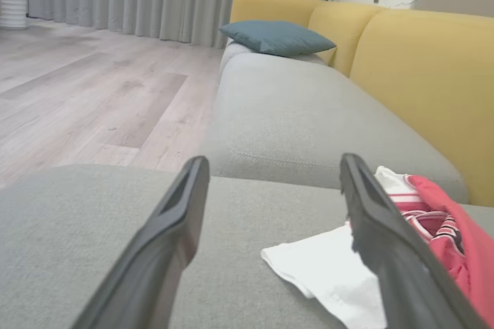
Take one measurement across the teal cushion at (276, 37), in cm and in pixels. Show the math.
Real size ≈ 64.5 cm
Edge pixels: (220, 30), (335, 45)
Apparent size = √((335 - 220)² + (45 - 30)²) = 116 px
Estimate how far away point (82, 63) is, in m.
2.211
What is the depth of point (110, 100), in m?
1.662
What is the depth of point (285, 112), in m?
0.808
